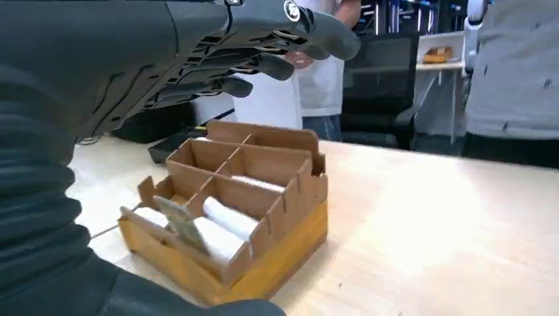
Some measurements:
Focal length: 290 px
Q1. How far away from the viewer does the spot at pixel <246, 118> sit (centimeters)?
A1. 59.4

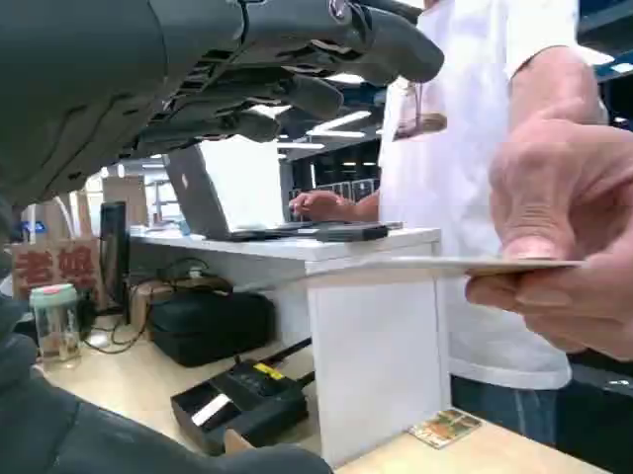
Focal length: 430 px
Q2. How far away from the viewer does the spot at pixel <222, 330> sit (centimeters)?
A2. 83.2

